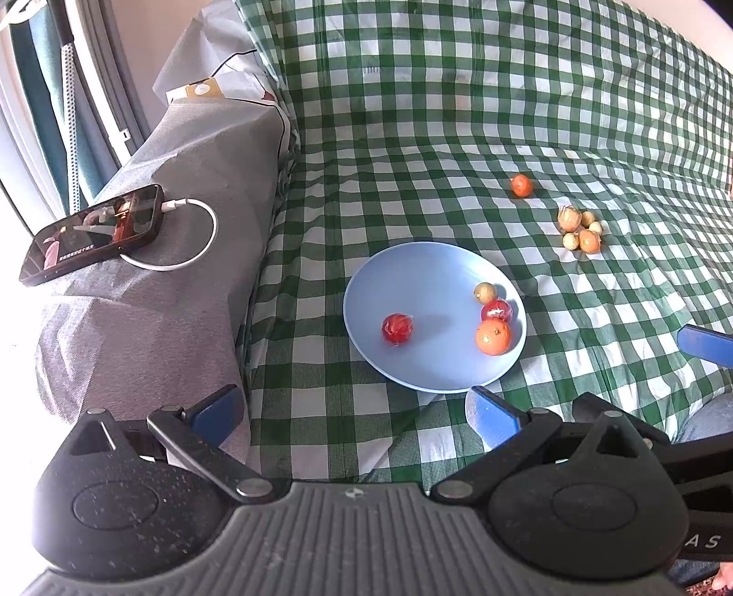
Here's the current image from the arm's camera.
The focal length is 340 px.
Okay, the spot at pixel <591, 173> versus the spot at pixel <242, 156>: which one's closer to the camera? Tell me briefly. The spot at pixel <242, 156>, by the look of it.
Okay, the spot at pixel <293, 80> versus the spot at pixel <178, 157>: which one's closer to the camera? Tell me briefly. The spot at pixel <178, 157>, by the look of it.
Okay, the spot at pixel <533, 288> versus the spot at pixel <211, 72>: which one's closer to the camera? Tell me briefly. The spot at pixel <533, 288>, by the look of it.
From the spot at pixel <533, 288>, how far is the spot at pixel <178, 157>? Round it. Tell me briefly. Approximately 43 cm.
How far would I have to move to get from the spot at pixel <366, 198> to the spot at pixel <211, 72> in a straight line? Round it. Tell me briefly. Straight line: 42 cm.
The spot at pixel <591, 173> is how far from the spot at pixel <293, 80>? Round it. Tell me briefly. My estimate is 61 cm.
